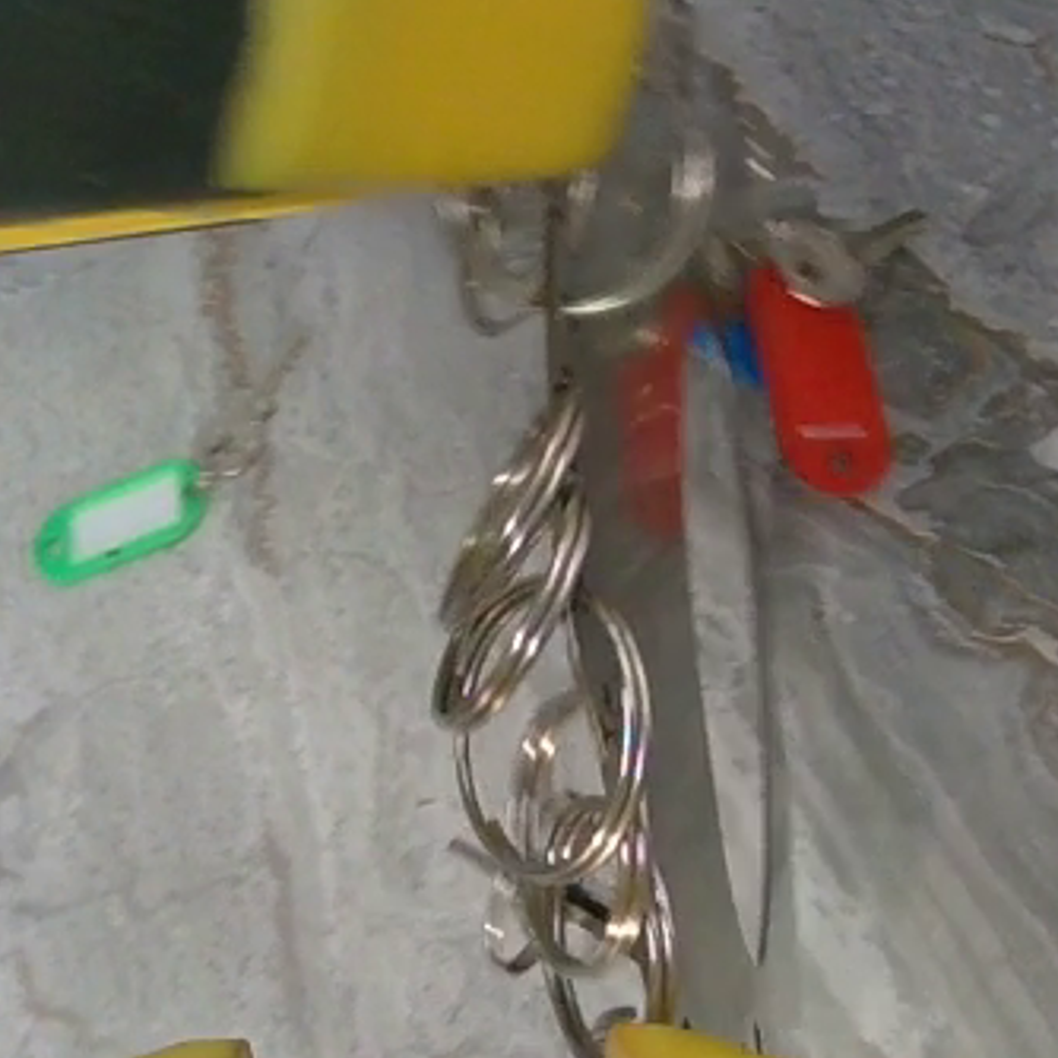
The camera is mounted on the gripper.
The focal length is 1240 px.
If the image were wrongly displayed as its mirror image, which way would one look from the red tag at pixel (x=834, y=435) to find the green tag at pixel (x=115, y=527), left or right?
=> right
A person facing the same way as the camera: which side of the green tag at pixel (x=115, y=527) is the red tag at pixel (x=834, y=435) on for them, left or right?
=> right
